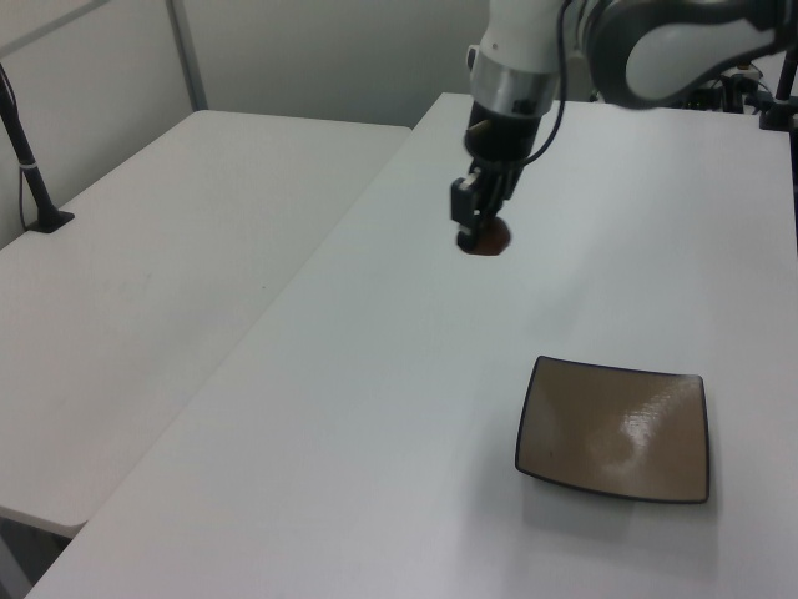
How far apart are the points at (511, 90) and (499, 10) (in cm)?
7.6
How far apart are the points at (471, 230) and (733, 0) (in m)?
0.354
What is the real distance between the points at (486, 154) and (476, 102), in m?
0.057
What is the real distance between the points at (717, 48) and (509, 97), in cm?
19.5
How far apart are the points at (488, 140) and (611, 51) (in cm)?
17.4
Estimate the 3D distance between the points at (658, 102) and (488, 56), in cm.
17.7
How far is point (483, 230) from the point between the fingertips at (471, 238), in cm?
2.1
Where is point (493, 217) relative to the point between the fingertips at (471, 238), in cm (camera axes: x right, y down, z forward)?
2.5, -2.5, -0.8
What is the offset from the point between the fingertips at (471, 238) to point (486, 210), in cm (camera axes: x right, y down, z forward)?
1.7, -3.4, -0.7
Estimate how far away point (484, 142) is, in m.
0.803
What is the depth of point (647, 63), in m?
0.649
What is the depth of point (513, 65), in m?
0.739
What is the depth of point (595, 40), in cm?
67.7
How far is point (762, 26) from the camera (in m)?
0.654
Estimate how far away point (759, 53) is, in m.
0.671
